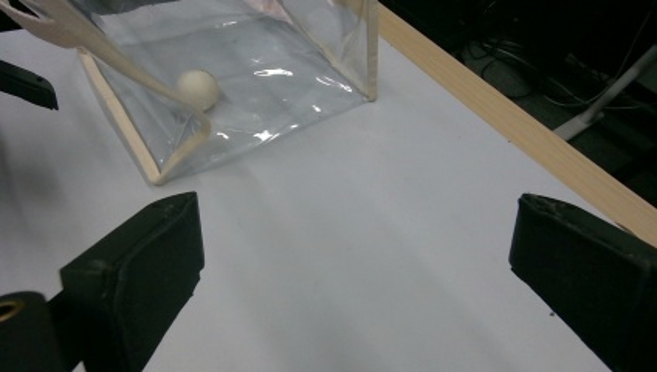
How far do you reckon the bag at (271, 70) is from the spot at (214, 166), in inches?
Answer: 5.9 inches
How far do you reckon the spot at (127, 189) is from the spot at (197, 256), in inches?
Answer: 9.2 inches
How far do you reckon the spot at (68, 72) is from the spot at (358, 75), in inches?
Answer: 12.1 inches
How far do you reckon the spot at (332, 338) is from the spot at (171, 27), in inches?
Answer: 15.8 inches
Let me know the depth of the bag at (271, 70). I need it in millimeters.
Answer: 388 millimeters
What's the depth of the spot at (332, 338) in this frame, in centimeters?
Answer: 23.1 centimeters
